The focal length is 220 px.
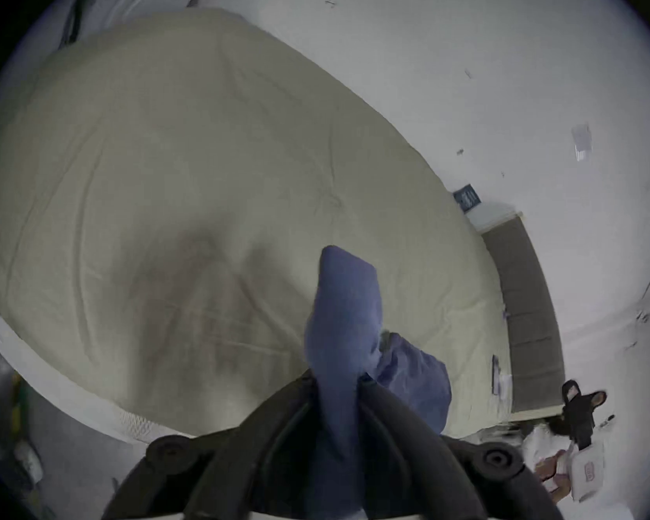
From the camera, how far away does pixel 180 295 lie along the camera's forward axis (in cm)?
18.5

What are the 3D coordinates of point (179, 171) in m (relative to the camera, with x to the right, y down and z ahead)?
(-0.177, -0.109, 0.220)

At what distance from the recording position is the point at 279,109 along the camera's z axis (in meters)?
0.377

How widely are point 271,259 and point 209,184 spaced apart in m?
0.122

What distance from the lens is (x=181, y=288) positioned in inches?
7.38

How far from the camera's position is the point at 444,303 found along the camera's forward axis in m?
0.498

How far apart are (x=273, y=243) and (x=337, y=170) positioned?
226 millimetres

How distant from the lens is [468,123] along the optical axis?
80.7 cm

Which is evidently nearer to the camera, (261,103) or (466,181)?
(261,103)

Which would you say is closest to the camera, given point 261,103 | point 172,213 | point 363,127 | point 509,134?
point 172,213

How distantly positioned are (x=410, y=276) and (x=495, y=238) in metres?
1.130

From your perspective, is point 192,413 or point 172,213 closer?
point 192,413

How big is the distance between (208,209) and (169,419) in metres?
0.219

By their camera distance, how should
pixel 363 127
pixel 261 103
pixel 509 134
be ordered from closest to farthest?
pixel 261 103, pixel 363 127, pixel 509 134

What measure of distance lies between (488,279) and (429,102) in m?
0.889

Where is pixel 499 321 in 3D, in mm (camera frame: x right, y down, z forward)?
(790, 268, 768)

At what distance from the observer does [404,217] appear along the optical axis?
1.701ft

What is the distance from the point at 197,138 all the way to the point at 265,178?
0.117 m

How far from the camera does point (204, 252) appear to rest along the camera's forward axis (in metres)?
0.214

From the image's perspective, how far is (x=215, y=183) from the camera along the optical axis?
0.245 metres

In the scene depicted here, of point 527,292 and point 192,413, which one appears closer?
point 192,413

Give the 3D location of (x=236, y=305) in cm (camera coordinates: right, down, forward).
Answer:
(-9.3, 4.6, 21.6)

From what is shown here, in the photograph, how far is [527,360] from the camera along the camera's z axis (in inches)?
25.33
